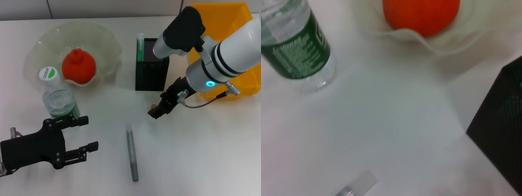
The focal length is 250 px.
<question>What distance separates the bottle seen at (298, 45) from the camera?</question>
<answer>0.204 m.</answer>
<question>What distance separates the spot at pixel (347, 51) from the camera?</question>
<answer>0.288 m.</answer>
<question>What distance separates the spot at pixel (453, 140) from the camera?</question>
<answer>0.230 m.</answer>
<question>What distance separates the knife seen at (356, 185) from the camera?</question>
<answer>0.218 m.</answer>
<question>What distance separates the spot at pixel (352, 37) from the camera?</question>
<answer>0.297 m.</answer>
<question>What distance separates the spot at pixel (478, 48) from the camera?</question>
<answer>0.275 m.</answer>
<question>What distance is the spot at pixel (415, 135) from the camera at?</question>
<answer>0.235 m.</answer>
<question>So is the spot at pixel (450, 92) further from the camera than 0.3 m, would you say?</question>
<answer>No.</answer>
